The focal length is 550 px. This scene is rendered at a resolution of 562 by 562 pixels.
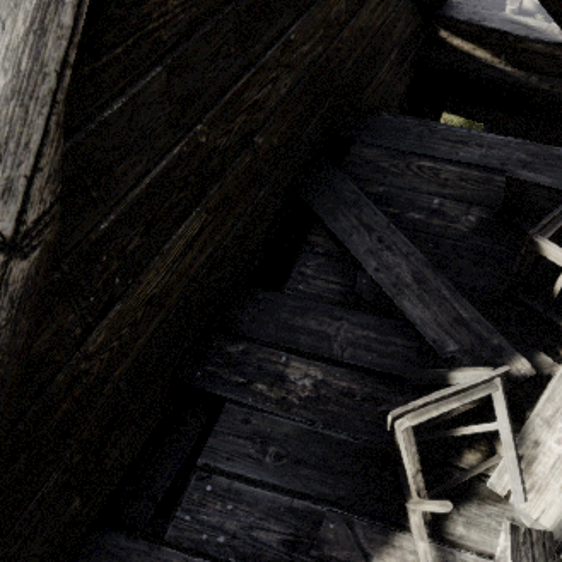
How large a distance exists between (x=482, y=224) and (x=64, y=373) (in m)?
2.80

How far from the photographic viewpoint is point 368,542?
2.50 m

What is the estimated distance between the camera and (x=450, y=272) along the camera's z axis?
3.51m

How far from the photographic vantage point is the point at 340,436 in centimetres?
288

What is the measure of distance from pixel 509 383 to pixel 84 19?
241 centimetres

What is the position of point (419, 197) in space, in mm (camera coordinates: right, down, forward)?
(1039, -605, 3975)

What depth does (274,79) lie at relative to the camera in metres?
3.36

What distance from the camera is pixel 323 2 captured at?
3735 mm

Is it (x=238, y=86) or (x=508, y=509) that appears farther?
(x=238, y=86)

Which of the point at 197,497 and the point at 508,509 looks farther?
the point at 197,497

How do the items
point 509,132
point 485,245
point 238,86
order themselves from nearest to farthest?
1. point 238,86
2. point 485,245
3. point 509,132

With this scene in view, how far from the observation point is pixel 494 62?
643 centimetres

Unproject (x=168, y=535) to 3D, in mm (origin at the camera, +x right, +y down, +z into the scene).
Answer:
(-531, 1248, 2677)

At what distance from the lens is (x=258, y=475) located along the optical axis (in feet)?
9.20

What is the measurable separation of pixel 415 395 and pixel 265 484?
94 centimetres

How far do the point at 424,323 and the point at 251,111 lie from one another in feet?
5.07

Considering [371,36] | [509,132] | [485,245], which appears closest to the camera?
[485,245]

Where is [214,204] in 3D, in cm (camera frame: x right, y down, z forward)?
(-33, -40, 307)

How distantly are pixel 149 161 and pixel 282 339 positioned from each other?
1284mm

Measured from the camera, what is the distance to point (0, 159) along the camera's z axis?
160 centimetres

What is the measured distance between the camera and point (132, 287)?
8.52 ft

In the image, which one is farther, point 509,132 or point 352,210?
point 509,132

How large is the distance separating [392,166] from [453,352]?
1.80 metres
